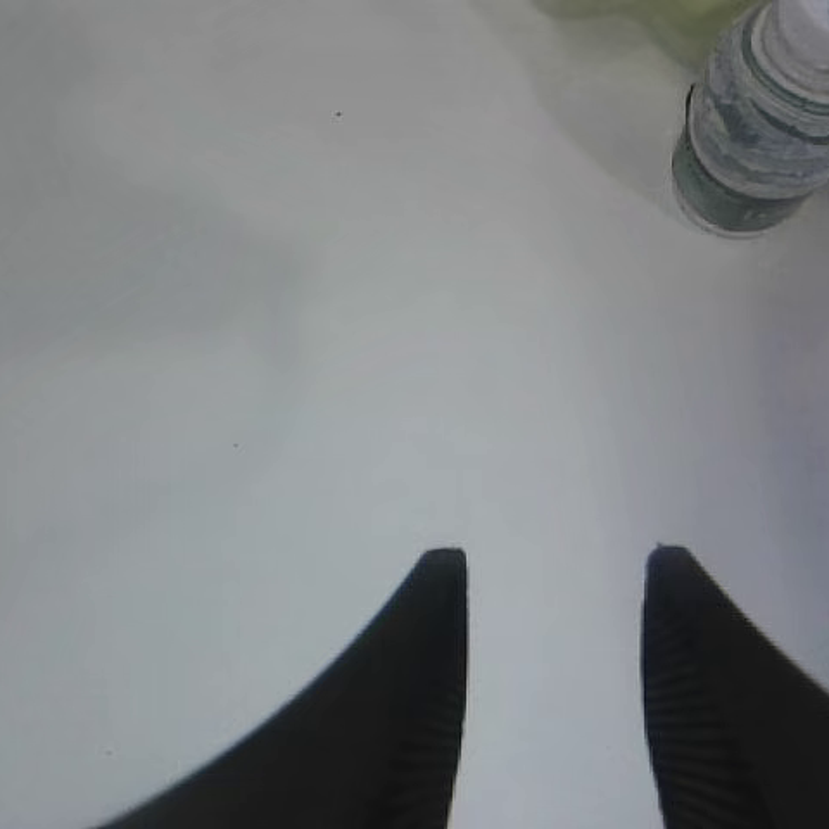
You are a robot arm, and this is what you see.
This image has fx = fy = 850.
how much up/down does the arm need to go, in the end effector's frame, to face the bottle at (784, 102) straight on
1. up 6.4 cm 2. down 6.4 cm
1
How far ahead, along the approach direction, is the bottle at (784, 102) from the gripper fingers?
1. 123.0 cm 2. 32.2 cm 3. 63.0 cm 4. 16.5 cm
4
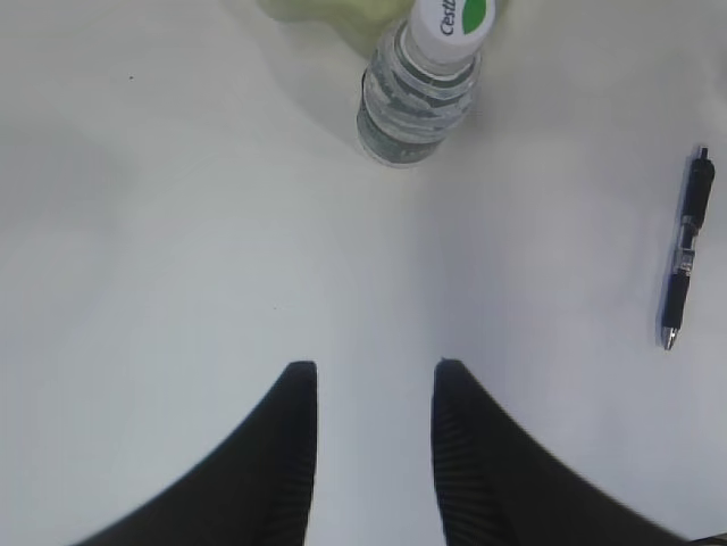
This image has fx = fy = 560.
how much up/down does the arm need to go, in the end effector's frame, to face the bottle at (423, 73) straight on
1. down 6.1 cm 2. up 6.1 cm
2
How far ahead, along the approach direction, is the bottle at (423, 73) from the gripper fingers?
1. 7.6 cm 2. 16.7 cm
2
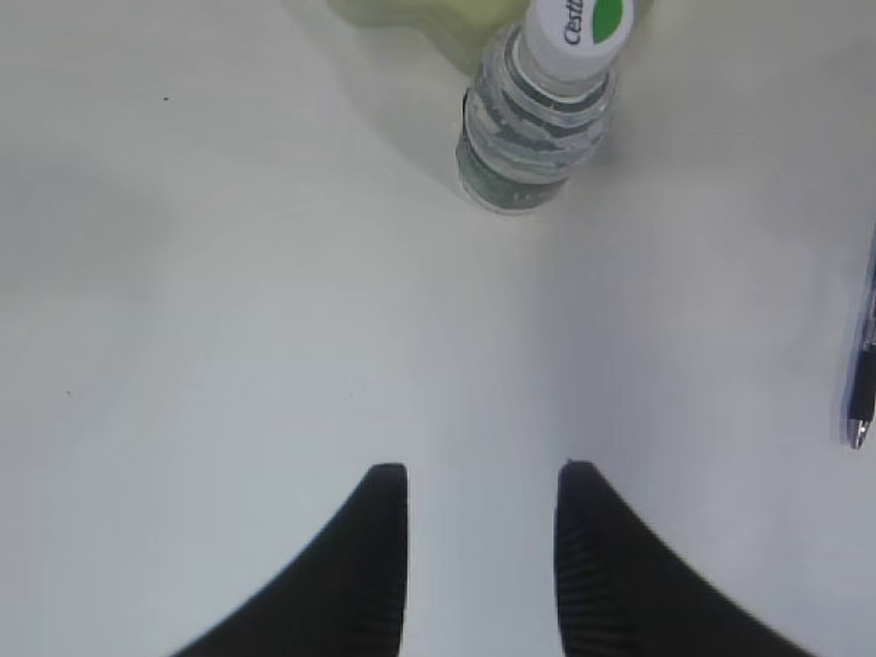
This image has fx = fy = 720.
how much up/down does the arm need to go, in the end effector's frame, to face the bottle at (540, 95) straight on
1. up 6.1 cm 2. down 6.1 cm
1
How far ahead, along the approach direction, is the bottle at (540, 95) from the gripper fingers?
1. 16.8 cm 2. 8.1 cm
1
